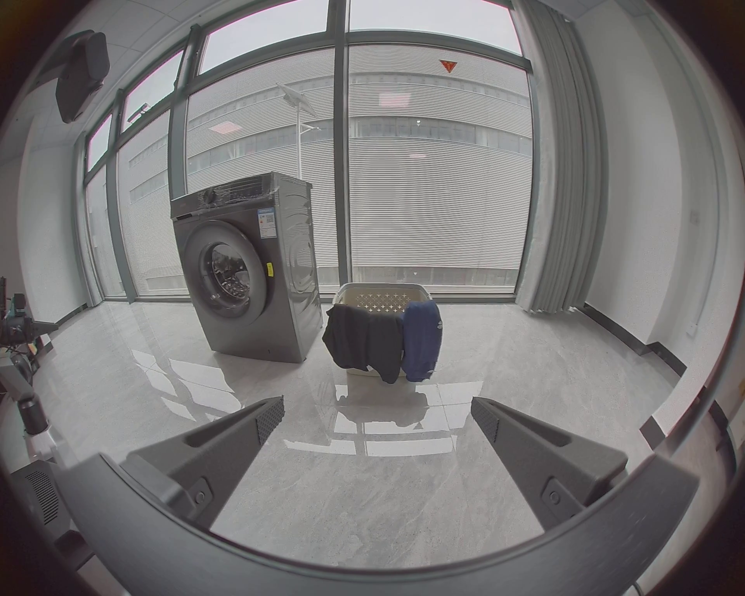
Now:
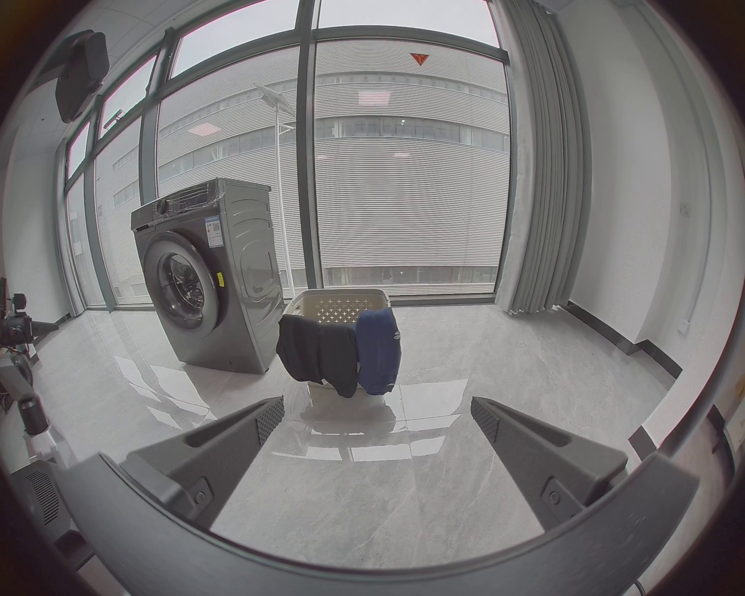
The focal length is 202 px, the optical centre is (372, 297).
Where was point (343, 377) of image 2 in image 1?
[388, 364]
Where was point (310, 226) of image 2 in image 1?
[344, 224]
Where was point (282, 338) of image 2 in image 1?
[331, 327]
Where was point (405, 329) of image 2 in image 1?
hidden
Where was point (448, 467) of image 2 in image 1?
[484, 446]
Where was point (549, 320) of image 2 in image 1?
[566, 320]
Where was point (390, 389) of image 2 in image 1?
[429, 376]
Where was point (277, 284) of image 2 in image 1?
[313, 280]
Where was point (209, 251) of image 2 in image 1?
[260, 242]
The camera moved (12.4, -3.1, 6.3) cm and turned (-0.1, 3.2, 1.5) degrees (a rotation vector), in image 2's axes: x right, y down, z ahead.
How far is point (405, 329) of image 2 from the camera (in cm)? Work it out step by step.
In image 1: hidden, so can't triangulate
Estimated depth: about 121.0 cm
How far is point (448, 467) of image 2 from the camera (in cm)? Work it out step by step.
In image 1: (484, 446)
Lens distortion: too large to triangulate
Estimated depth: about 47.7 cm
